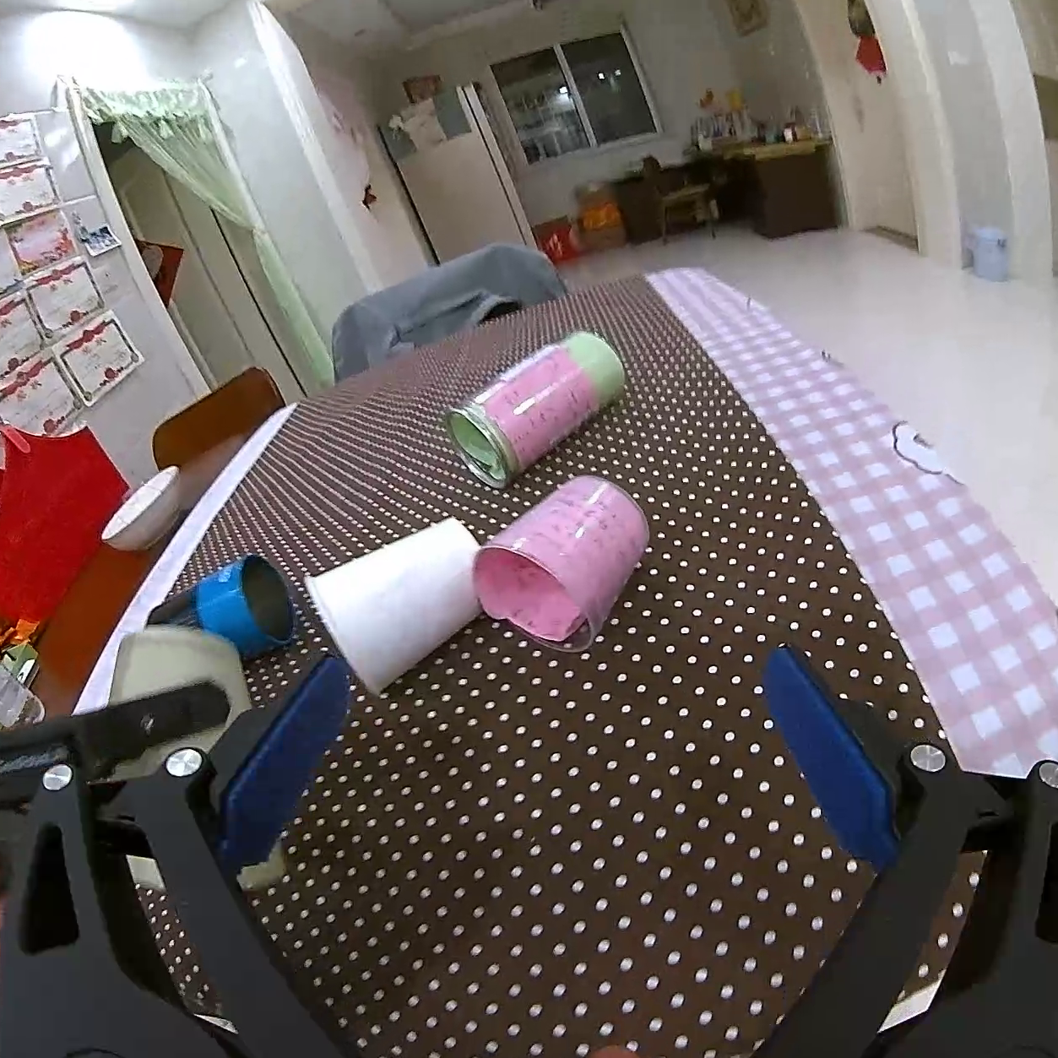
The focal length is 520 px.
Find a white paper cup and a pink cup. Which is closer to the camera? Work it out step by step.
White paper cup: pixel (395, 603), depth: about 24.2 cm
Pink cup: pixel (564, 580), depth: about 21.4 cm
Depths: 21.4 < 24.2
Answer: pink cup
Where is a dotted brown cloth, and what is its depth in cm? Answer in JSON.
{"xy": [541, 854], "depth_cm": 16.9}
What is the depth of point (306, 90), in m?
1.694
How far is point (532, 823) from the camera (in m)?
0.182
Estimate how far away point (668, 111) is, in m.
3.826
